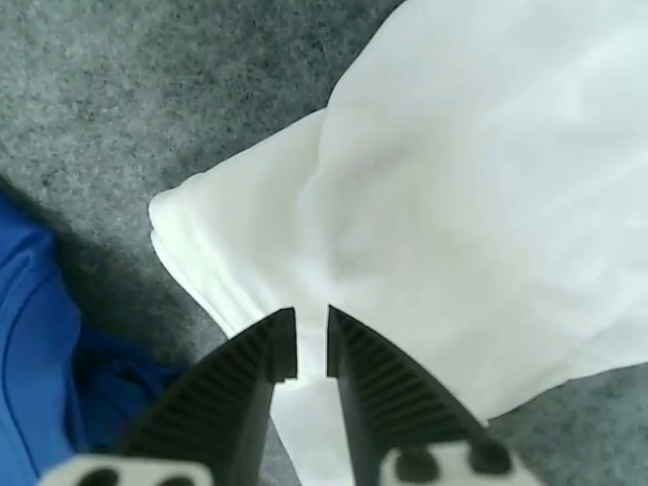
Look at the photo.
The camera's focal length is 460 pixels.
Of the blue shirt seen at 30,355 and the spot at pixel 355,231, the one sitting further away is the spot at pixel 355,231.
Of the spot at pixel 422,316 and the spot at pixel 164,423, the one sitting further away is the spot at pixel 422,316.
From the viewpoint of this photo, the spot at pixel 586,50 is fourteen centimetres away.
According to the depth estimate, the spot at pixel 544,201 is sixteen centimetres from the camera.
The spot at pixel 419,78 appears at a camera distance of fifteen centimetres.
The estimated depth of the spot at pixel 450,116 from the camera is fifteen centimetres.
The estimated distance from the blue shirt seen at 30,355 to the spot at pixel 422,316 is thirteen centimetres.
